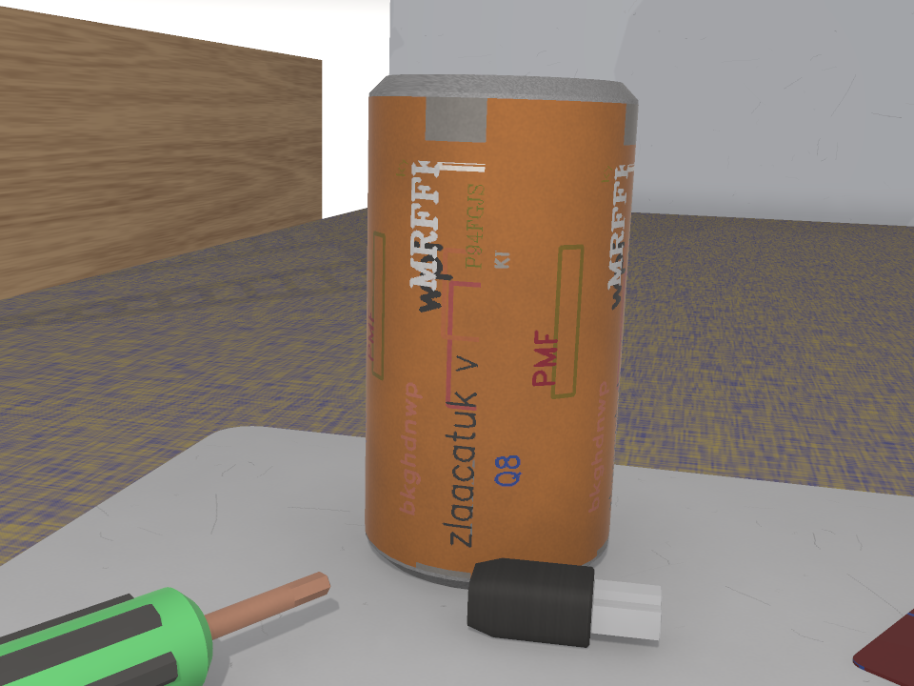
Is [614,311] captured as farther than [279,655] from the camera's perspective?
Yes

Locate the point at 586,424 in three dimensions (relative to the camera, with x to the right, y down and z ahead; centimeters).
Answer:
(3.1, 2.0, 23.7)

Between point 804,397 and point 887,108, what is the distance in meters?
0.889

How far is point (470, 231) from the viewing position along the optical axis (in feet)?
0.720

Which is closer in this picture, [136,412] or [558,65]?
[136,412]

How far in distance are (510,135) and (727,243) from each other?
0.801 meters

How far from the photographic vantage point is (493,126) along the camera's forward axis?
8.42 inches

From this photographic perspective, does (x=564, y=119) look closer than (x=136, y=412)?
Yes

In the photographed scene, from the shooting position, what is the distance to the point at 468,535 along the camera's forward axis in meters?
0.235

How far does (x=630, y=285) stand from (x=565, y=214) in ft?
1.624

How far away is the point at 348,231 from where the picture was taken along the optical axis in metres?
0.980

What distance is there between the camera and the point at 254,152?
116.7 centimetres

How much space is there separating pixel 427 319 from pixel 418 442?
30 millimetres

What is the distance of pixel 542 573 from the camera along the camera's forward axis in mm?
222

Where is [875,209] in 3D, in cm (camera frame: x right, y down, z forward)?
(51.0, -16.3, 120.6)

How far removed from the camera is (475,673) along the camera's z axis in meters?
0.207

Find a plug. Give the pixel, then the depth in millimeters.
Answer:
(558,603), 214 millimeters

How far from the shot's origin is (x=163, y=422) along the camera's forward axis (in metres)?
0.367
